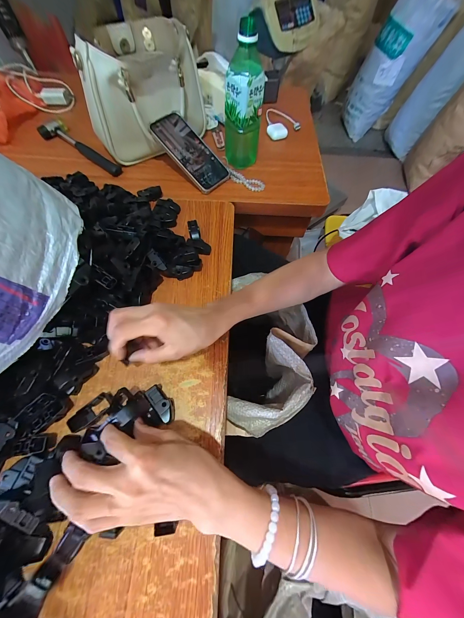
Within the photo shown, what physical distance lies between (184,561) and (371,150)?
207.4 centimetres

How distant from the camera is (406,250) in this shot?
230mm

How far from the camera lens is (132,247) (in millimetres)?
345

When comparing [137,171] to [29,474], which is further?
[137,171]

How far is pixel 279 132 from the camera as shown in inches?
21.18

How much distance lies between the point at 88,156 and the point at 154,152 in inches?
6.00

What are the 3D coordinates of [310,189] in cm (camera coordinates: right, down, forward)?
(16.8, -25.5, 48.0)

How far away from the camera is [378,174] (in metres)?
1.434

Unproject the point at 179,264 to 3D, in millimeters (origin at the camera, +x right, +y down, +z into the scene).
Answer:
(-86, -73, 368)

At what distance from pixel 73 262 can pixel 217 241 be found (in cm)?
23.1

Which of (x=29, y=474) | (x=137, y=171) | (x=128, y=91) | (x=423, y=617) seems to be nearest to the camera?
(x=423, y=617)

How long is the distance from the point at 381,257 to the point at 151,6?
1.480 meters

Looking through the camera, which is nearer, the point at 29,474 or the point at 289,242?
the point at 29,474

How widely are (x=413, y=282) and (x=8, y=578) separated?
49.9cm

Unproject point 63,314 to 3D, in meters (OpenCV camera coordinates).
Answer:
(-0.215, 0.008, 0.286)

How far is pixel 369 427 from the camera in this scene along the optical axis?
241 mm

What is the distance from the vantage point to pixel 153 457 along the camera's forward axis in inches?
7.51

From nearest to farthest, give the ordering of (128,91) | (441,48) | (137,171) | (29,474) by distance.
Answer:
(29,474), (128,91), (137,171), (441,48)

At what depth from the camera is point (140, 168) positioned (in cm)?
49.6

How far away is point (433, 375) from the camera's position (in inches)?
7.72

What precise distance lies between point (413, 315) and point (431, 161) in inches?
57.04

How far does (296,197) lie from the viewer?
0.468m
